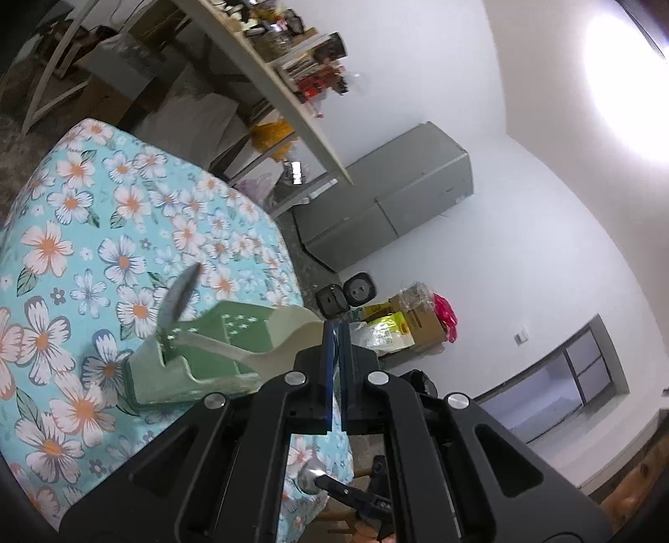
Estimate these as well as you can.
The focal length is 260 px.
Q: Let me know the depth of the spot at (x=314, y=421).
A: The camera is 6.5 cm from the spot at (x=314, y=421).
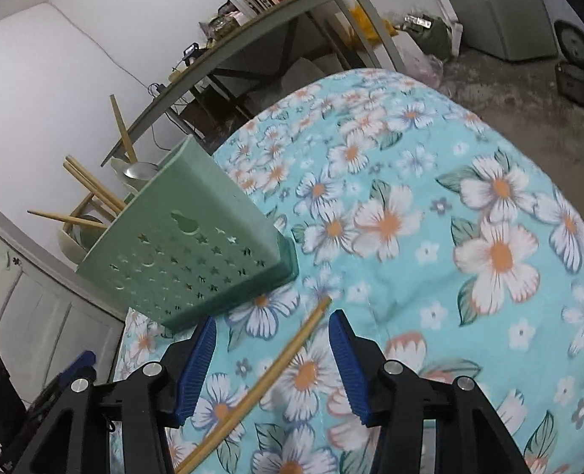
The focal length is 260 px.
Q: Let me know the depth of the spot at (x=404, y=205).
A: The camera is 20.1 cm from the spot at (x=404, y=205).
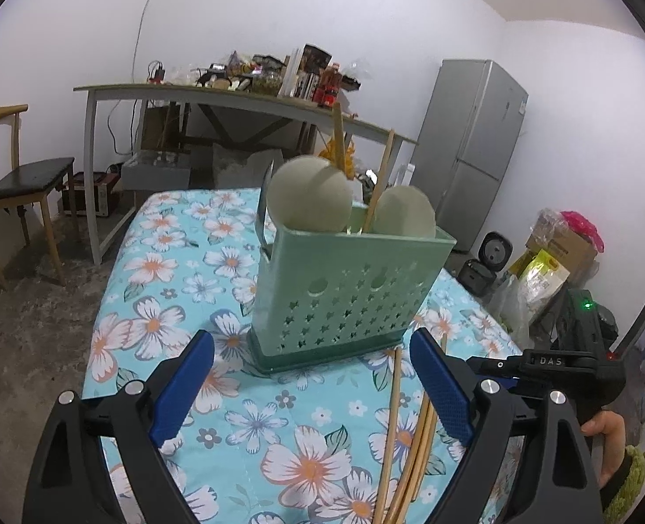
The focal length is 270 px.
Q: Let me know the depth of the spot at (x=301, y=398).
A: The camera is 21.2 cm from the spot at (x=301, y=398).
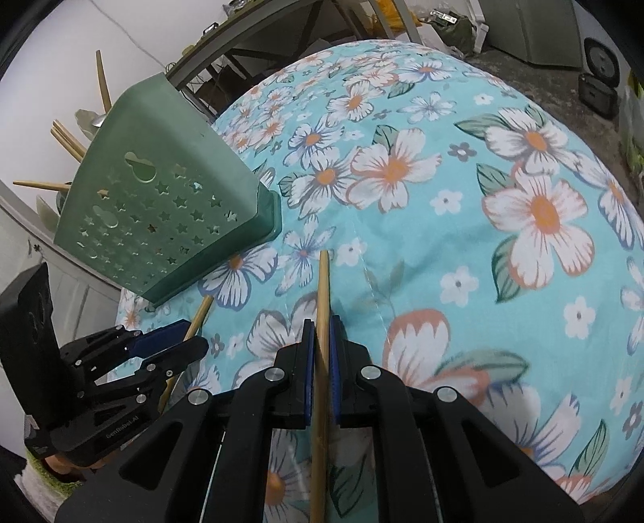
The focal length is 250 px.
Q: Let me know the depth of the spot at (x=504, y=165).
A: The camera is 10.2 cm from the spot at (x=504, y=165).
